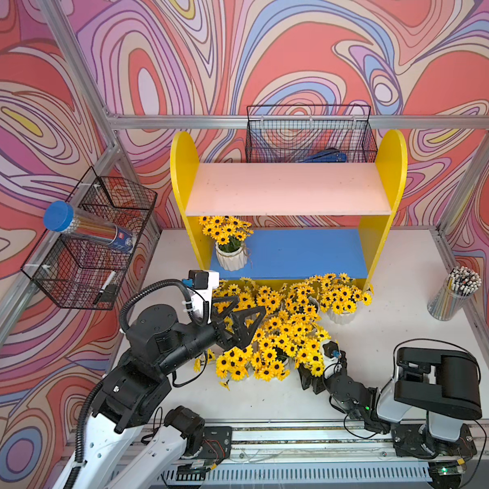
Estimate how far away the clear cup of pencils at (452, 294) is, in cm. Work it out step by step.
Actual span ≈ 20.9 cm
Opposite edges: (431, 319), (473, 269)
Span in pixels = √((473 − 431)² + (319 − 269)²) = 65 px
Focal length ≈ 300 px
Distance from the camera = focal length × actual span ÷ span in pixels = 300 × 20.9 ÷ 65 = 96.5 cm
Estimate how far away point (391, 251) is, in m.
1.163
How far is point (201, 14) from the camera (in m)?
0.735
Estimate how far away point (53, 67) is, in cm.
72.2
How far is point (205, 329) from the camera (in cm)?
52.7
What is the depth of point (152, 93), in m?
0.860
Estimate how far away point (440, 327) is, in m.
0.964
